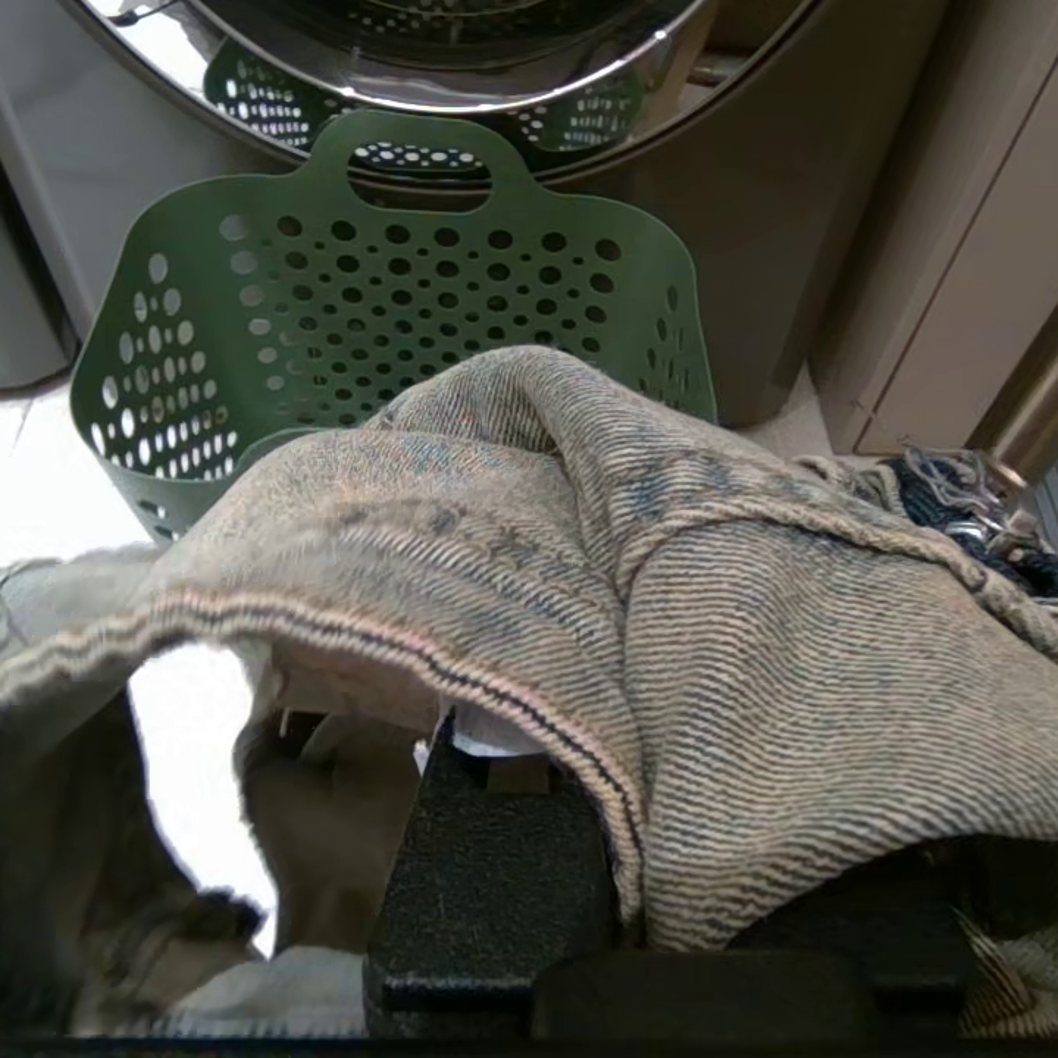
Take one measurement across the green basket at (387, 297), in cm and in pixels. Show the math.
Actual size: about 39.1 cm
Opposite edges: (76, 366), (675, 235)
Size in pixels = sqrt((675 - 76)^2 + (366 - 235)^2) = 613 px
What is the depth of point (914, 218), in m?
0.755
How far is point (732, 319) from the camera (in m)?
0.820
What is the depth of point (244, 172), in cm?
68.3
